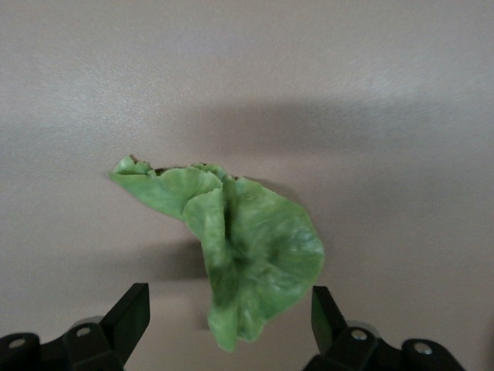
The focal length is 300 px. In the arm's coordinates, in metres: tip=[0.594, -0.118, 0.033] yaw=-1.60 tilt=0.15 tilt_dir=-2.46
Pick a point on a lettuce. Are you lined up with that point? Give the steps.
Lettuce: at (263, 250)
Where the gripper would land: (229, 285)
Offset right in the image ≈ 0.021 m
Offset up in the image ≈ 0.019 m
Image right, in the arm's axes = (cos(yaw), sin(yaw)) = (cos(-1.60), sin(-1.60)) = (-0.029, -1.000)
Image up, in the arm's axes = (-sin(yaw), cos(yaw)) = (1.000, -0.029)
Move = offset right × image right + offset up × image up = 0.021 × (-0.029, -1.000) + 0.019 × (1.000, -0.029) = (0.018, -0.022) m
Target = tip + move = (0.594, -0.118) + (0.018, -0.022) = (0.612, -0.140) m
Distance to move = √(0.018² + (-0.022)²) = 0.028 m
Lined up (within 0.02 m)? 0.028 ≥ 0.02, so no
